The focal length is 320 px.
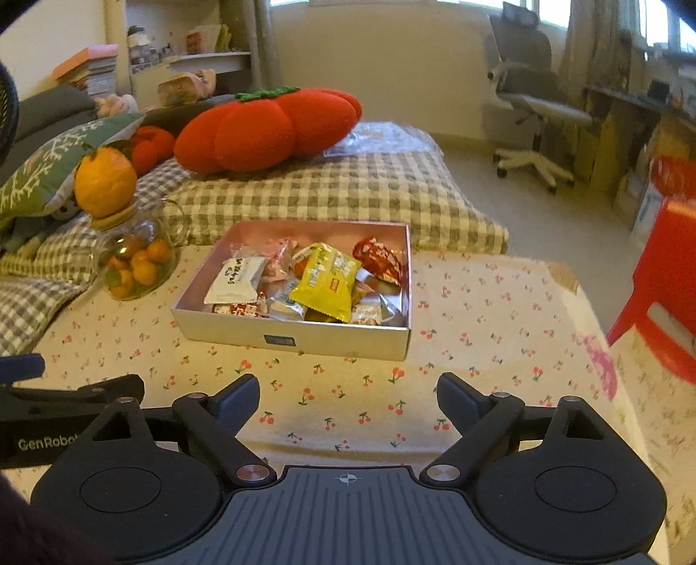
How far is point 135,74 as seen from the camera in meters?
0.964

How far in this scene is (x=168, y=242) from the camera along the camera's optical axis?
440 mm

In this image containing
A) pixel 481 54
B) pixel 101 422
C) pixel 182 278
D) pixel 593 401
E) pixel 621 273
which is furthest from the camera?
pixel 481 54

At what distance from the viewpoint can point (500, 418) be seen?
0.075 m

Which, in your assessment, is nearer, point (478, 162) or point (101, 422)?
point (101, 422)

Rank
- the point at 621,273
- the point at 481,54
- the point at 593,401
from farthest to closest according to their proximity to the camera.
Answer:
the point at 481,54
the point at 621,273
the point at 593,401

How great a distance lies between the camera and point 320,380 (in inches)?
11.60

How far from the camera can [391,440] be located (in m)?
0.247

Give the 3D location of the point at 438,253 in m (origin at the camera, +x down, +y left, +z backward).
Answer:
(-0.067, -0.126, -0.448)

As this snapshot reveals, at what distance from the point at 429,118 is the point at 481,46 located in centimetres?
66.8

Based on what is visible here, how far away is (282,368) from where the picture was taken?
305 millimetres

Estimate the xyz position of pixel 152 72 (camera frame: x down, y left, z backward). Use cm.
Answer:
(-100.3, 87.1, -96.5)

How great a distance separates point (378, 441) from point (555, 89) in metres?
2.213

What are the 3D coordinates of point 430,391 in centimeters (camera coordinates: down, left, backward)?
(8.3, -7.4, -28.2)

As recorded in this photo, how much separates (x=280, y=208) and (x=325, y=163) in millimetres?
142

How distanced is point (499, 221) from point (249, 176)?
110.5 centimetres

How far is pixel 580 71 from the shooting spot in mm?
1283

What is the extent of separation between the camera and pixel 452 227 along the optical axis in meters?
0.454

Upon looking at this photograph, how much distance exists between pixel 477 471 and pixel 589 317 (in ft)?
1.318

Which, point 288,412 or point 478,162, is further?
point 478,162

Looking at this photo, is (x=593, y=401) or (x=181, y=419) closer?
(x=181, y=419)

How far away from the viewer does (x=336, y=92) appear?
1.730 ft

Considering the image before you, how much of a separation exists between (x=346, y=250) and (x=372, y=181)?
0.125 metres
